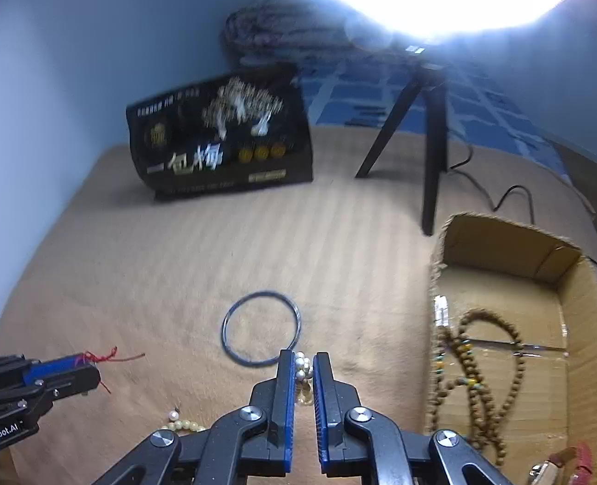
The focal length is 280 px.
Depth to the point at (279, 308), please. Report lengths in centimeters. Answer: approx. 24.9 cm
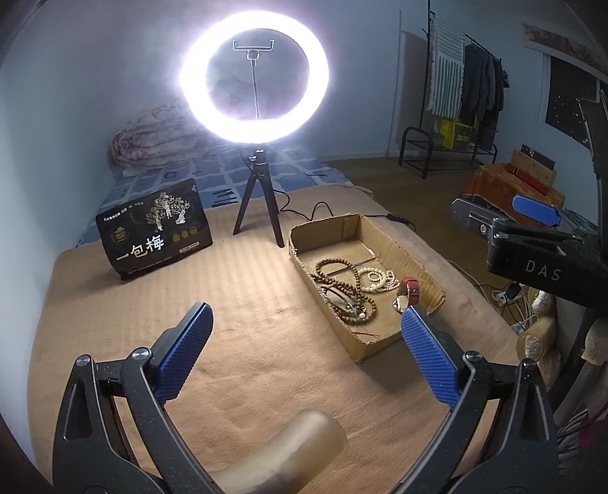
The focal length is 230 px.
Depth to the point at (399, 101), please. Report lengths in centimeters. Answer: approx. 181.8 cm
